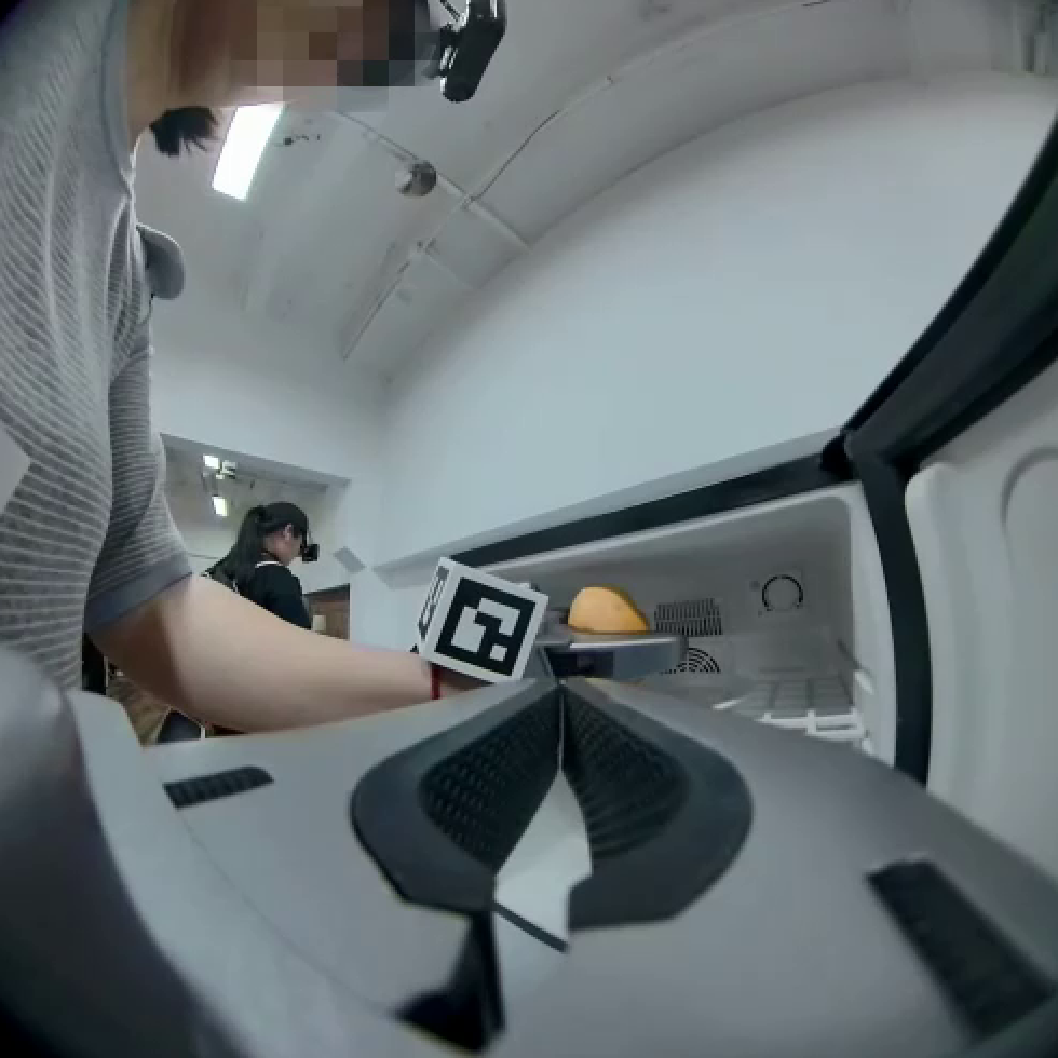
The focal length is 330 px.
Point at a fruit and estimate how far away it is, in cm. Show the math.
Position in the image: (607, 612)
Endpoints: (568, 609), (638, 609)
Size in the image = 638 - 568 = 70 px
Real size ~ 5.8 cm
Depth = focal length * real size / size in the image = 330 * 5.8 / 70 = 27.3 cm
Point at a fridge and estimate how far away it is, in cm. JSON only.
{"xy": [787, 607], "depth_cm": 32.3}
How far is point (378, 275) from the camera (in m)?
1.782
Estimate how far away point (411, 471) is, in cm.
192.3
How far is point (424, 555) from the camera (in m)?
1.728
